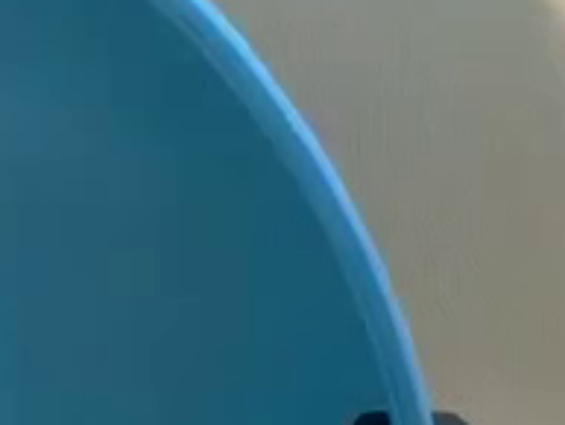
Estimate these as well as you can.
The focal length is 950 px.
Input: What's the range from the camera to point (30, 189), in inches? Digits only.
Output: 4.7
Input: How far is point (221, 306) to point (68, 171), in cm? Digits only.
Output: 2.4
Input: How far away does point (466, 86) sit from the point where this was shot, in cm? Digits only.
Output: 21.1
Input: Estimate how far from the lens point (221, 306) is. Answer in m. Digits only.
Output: 0.113
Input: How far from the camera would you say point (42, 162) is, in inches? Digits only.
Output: 4.6
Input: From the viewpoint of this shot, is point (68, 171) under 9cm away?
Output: No.
